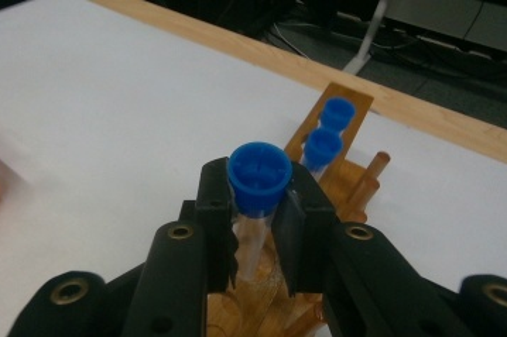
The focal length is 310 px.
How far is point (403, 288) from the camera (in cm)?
5.4
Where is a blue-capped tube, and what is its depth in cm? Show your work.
Location: (322, 150)
Edge pixels: (307, 142), (331, 160)
Apparent size = sqrt((331 - 307)^2 + (160 - 142)^2) = 30 px
Physical size ≈ 1.4 cm
Distance from the camera = focal length * physical size / apparent size = 310 * 1.4 / 30 = 14.5 cm
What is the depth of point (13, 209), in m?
0.253
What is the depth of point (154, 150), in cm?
30.3
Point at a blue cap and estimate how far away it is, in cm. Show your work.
Location: (260, 167)
Edge pixels: (259, 143), (259, 216)
Apparent size = 216 - 143 = 73 px
Physical size ≈ 2.3 cm
Distance from the camera = focal length * physical size / apparent size = 310 * 2.3 / 73 = 9.8 cm
